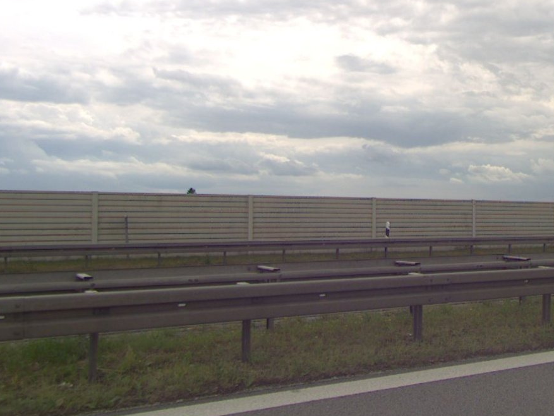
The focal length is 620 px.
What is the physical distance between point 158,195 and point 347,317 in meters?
13.6

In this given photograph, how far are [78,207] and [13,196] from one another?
5.71ft

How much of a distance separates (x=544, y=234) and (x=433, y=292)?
2084 cm

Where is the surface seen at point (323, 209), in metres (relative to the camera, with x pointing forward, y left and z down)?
(22.72, -1.76, 0.05)

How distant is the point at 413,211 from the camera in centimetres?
2426

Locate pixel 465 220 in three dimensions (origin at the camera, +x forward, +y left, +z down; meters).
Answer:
(25.39, -7.94, 0.49)

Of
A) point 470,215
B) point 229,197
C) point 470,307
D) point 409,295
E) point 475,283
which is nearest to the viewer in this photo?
point 409,295

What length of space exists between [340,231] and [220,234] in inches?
183

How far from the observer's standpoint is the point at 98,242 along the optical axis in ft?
58.9

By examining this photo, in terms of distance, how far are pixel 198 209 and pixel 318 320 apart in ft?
45.6

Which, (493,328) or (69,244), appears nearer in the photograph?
(493,328)

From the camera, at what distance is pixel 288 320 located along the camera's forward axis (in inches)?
286

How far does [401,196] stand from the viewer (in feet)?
78.9

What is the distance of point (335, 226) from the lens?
22.9 metres

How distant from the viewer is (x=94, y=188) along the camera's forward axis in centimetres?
1959

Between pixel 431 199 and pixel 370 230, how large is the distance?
3.16 meters

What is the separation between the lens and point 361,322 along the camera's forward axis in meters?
7.25

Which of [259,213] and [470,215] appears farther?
[470,215]

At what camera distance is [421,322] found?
6.93m

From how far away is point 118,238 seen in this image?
18.1 m

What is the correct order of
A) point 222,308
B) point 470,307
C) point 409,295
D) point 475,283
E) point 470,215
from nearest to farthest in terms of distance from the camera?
point 222,308 → point 409,295 → point 475,283 → point 470,307 → point 470,215

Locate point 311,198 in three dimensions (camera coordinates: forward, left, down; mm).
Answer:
(22470, -1262, -321)

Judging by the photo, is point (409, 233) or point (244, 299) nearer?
point (244, 299)
